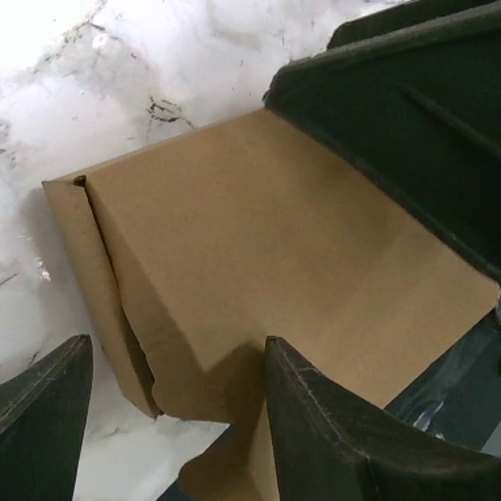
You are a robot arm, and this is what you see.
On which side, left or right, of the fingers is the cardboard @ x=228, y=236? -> Right, that's it.
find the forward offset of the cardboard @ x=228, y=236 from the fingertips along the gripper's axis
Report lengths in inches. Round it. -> 1in from the fingertips.
